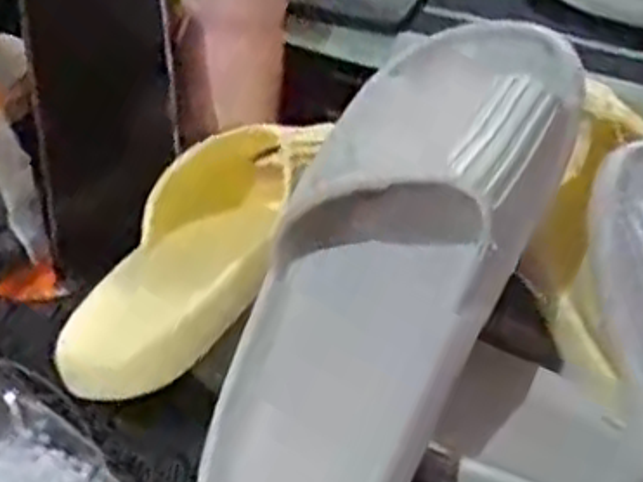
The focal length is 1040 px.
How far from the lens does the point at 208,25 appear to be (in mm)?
630

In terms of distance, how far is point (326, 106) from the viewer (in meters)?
0.68

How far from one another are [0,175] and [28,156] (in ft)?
0.06

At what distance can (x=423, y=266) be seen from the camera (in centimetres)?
47.7

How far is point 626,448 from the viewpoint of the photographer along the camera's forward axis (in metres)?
0.44

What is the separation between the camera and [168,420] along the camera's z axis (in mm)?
494

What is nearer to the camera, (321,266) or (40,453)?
(40,453)

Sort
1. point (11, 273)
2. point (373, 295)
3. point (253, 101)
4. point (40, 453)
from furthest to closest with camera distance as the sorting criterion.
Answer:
point (253, 101) → point (11, 273) → point (373, 295) → point (40, 453)

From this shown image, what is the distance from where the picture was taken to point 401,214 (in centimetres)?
50.6

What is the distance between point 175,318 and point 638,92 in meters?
0.29

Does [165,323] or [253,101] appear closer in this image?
[165,323]

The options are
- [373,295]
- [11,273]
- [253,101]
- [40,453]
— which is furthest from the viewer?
[253,101]

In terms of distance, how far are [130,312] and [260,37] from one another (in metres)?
0.23

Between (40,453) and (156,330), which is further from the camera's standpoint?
(156,330)

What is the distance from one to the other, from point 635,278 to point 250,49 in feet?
0.99

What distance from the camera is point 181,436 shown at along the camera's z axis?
19.37 inches

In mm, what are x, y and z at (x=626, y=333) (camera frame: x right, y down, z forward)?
(133, 41, 452)

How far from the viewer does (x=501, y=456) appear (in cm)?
52.9

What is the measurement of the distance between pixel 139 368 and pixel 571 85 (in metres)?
0.26

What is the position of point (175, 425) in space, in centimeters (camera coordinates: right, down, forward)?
(-7.0, 8.8, 49.3)

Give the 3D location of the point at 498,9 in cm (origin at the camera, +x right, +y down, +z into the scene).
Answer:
(12.6, -16.4, 74.3)

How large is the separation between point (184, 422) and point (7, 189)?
0.550 ft

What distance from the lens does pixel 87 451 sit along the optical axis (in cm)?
43.3
